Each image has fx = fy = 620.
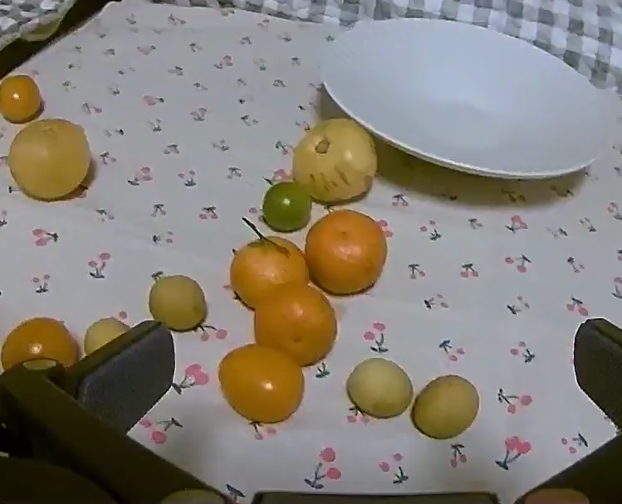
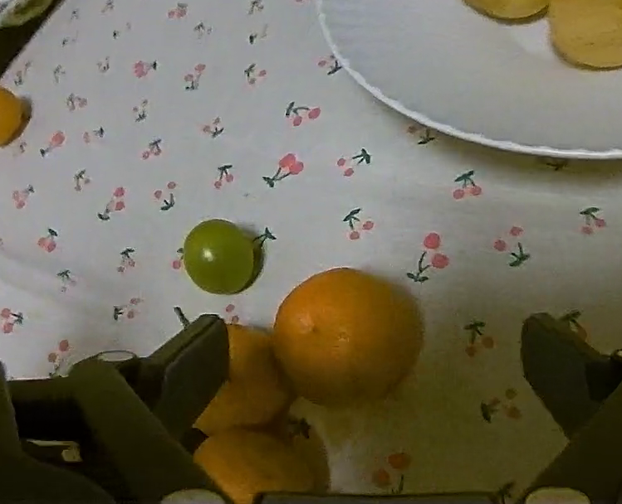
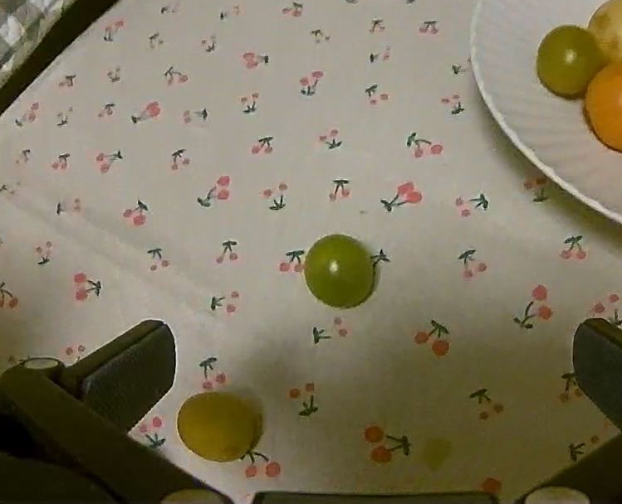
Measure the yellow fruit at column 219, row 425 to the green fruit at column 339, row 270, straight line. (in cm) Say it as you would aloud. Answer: seven centimetres
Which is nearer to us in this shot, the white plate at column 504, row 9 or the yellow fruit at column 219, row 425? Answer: the yellow fruit
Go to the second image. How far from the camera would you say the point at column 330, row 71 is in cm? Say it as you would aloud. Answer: twenty-seven centimetres
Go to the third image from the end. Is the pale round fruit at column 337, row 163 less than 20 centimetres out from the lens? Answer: no
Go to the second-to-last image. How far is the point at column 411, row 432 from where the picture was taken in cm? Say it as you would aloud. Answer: nineteen centimetres
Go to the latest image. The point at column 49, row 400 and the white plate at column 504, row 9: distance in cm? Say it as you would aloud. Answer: twenty-six centimetres
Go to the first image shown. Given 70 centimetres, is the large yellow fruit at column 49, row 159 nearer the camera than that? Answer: yes
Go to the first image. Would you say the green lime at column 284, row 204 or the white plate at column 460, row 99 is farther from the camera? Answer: the white plate
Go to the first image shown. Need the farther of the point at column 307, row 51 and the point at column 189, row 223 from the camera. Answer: the point at column 307, row 51
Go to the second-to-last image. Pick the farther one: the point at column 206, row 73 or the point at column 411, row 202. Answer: the point at column 206, row 73
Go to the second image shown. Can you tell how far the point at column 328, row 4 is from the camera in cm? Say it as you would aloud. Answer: twenty-three centimetres
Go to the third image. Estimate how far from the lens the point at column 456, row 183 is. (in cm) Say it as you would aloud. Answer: twenty-six centimetres
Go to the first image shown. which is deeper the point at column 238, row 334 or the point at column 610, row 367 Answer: the point at column 238, row 334
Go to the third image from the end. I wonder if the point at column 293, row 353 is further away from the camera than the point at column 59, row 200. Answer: no
